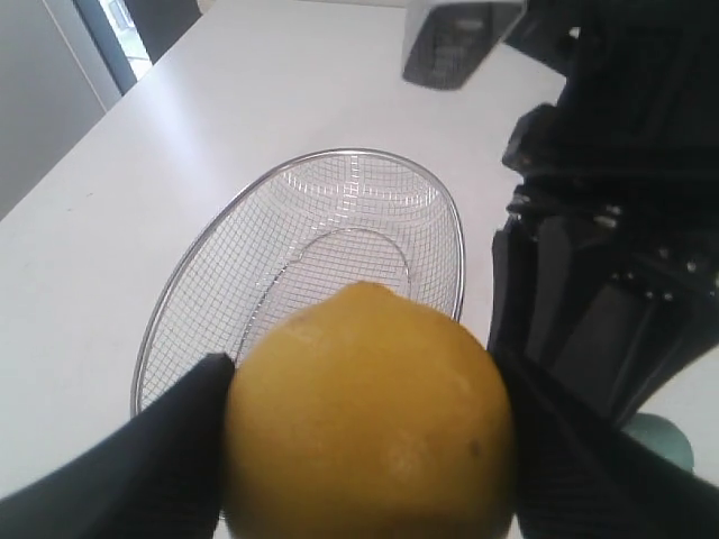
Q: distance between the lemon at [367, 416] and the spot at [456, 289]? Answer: approximately 11.7 inches
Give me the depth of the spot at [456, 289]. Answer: approximately 14.8 inches
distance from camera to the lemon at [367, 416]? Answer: approximately 3.4 inches
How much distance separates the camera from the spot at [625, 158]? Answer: approximately 6.1 inches
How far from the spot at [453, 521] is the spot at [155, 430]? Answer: approximately 1.9 inches
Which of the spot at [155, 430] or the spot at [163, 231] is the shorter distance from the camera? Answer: the spot at [155, 430]
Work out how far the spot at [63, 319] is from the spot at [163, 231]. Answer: approximately 4.6 inches
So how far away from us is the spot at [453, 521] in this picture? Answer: approximately 3.4 inches
